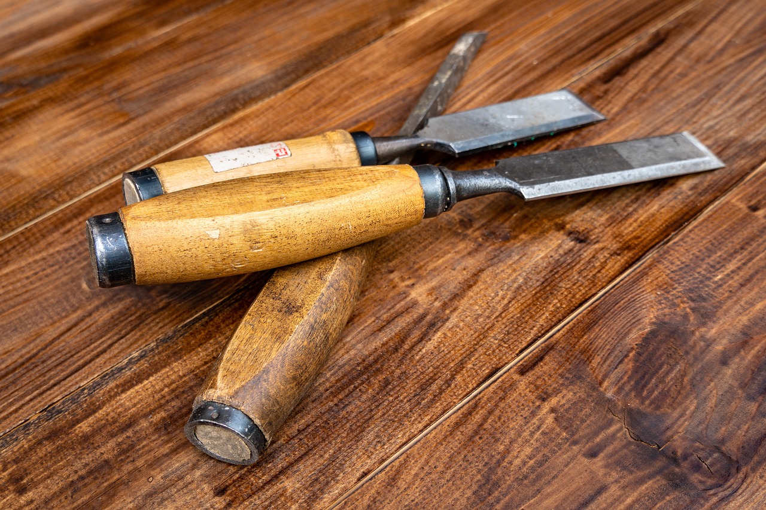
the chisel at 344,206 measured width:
0.028 m
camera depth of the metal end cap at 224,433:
0.354 m
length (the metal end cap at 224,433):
0.028 m
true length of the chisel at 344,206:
0.236 m
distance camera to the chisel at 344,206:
0.384 m
